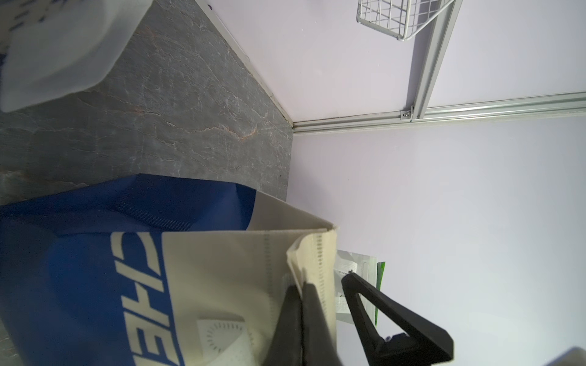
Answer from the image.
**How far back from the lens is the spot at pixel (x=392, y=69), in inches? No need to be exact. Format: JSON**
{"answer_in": 19}

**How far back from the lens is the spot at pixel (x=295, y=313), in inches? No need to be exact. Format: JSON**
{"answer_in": 3}

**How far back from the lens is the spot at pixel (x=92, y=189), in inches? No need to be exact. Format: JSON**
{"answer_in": 8}

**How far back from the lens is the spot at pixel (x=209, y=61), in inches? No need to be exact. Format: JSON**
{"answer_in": 14}

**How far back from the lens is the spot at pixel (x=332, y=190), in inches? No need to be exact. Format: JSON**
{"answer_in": 27}

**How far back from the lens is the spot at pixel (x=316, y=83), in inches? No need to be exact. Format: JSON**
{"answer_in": 22}

